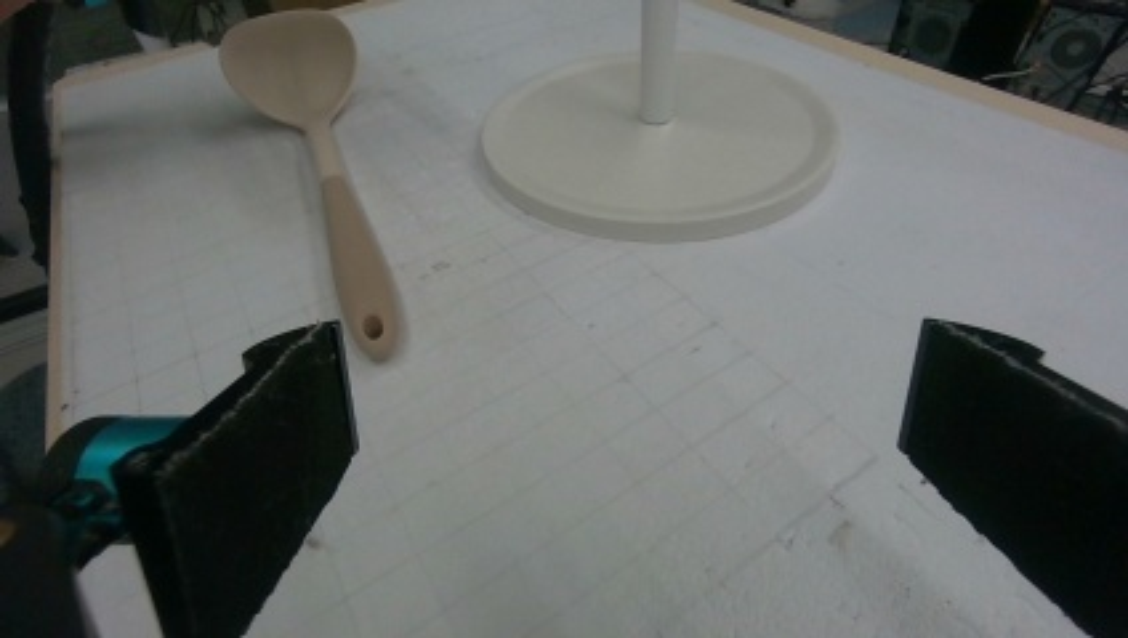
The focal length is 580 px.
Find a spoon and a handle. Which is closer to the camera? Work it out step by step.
Spoon: at (288, 51), depth ≈ 40.0 cm
Handle: at (363, 277), depth ≈ 25.5 cm
Depths: 25.5 < 40.0
Closer: handle
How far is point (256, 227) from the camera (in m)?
0.315
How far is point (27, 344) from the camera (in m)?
1.170
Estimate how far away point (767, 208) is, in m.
0.281
